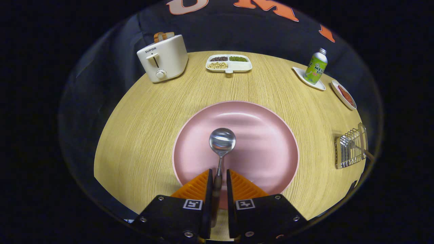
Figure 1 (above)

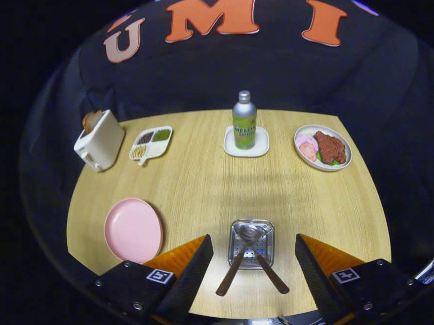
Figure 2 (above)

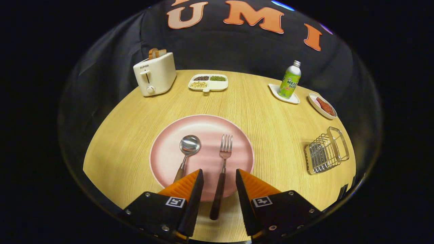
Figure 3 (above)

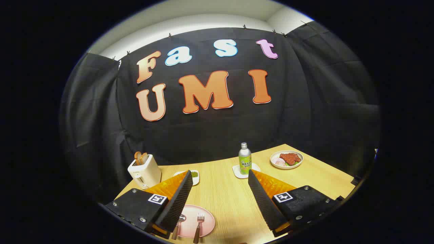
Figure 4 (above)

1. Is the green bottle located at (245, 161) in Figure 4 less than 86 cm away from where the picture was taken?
yes
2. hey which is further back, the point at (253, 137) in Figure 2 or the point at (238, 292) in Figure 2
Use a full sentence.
Between the point at (253, 137) in Figure 2 and the point at (238, 292) in Figure 2, the object deeper in the scene is the point at (253, 137) in Figure 2.
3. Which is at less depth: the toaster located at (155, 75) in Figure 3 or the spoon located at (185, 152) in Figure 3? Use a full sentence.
Out of the toaster located at (155, 75) in Figure 3 and the spoon located at (185, 152) in Figure 3, closest to the camera is the spoon.
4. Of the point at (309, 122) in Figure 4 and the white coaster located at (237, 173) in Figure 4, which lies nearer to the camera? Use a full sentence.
Between the point at (309, 122) in Figure 4 and the white coaster located at (237, 173) in Figure 4, the one closer to the camera is the white coaster located at (237, 173) in Figure 4.
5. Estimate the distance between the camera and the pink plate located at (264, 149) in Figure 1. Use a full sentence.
The pink plate located at (264, 149) in Figure 1 has a depth from the camera of 17.9 cm.
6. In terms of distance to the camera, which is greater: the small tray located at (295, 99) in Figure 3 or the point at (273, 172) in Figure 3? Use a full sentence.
Between the small tray located at (295, 99) in Figure 3 and the point at (273, 172) in Figure 3, the object deeper in the scene is the small tray located at (295, 99) in Figure 3.
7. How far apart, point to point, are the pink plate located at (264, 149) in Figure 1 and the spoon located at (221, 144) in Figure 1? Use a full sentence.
The vector from the pink plate located at (264, 149) in Figure 1 to the spoon located at (221, 144) in Figure 1 has a length of 7.5 cm.
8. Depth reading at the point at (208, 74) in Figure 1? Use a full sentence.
Looking through the camera, the point at (208, 74) in Figure 1 is about 31.7 cm away.
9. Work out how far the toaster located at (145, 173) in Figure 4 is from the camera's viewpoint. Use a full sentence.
Along the camera's viewing axis, the toaster located at (145, 173) in Figure 4 is 39.0 cm out.
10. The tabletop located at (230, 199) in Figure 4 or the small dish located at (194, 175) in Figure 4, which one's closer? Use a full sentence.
Comparing the small dish located at (194, 175) in Figure 4 and the tabletop located at (230, 199) in Figure 4, the smaller distance from the camera belongs to the tabletop.
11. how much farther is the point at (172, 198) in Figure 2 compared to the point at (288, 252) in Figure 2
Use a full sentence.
Along the optical axis, the point at (172, 198) in Figure 2 lies beyond the point at (288, 252) in Figure 2 by 13.9 cm.
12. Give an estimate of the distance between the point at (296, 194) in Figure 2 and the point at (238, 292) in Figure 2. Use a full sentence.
The estimated distance from the point at (238, 292) in Figure 2 to the point at (296, 194) in Figure 2 is 30.5 cm.
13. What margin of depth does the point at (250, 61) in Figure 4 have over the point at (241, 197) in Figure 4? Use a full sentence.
Depth-wise, the point at (250, 61) in Figure 4 exceeds the point at (241, 197) in Figure 4 by 33.1 cm.
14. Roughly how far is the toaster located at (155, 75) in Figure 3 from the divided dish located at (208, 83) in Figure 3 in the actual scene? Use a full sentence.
The estimated distance from the divided dish located at (208, 83) in Figure 3 to the toaster located at (155, 75) in Figure 3 is 21.1 cm.
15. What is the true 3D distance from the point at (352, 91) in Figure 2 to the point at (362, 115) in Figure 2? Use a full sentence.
The estimated distance from the point at (362, 115) in Figure 2 to the point at (352, 91) in Figure 2 is 17.5 cm.
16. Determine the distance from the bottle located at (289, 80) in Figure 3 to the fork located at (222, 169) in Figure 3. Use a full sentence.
From the bottle located at (289, 80) in Figure 3 to the fork located at (222, 169) in Figure 3 it is 41.0 cm.
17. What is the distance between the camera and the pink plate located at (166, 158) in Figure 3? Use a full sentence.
The z-distance from the camera to the pink plate located at (166, 158) in Figure 3 is 20.2 cm.
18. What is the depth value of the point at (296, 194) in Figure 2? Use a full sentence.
Seen from the camera, the point at (296, 194) in Figure 2 lies at a depth of 35.3 cm.
